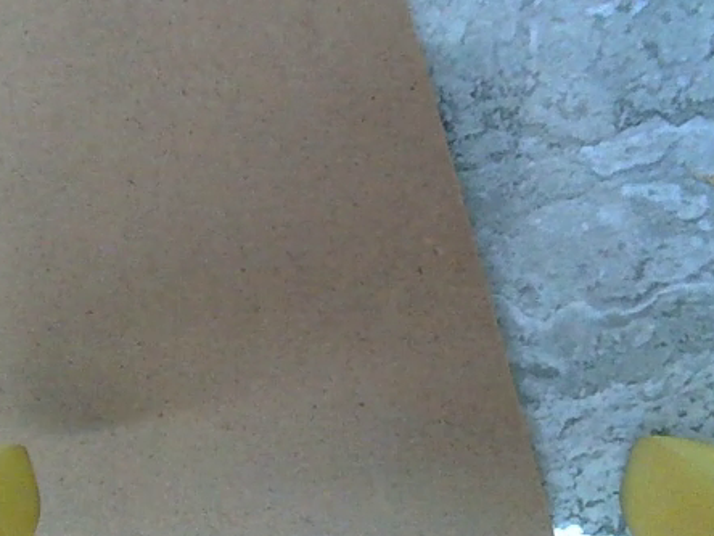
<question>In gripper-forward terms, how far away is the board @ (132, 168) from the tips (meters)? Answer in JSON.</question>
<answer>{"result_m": 0.022}</answer>
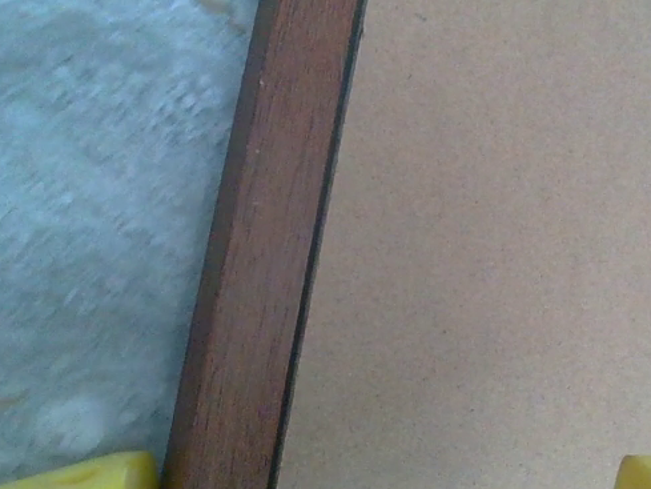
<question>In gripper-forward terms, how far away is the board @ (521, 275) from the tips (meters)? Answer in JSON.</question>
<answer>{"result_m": 0.062}</answer>
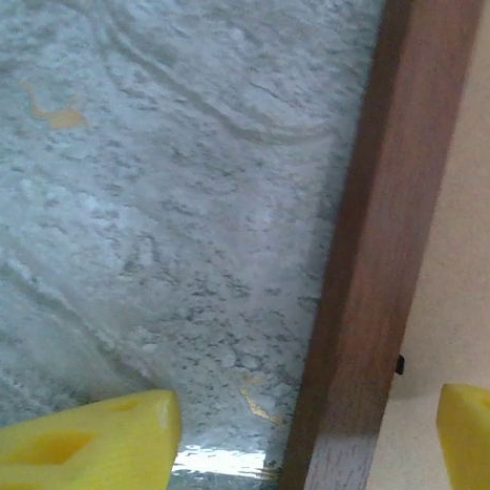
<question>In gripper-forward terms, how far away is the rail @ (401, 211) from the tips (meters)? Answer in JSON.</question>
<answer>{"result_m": 0.009}</answer>
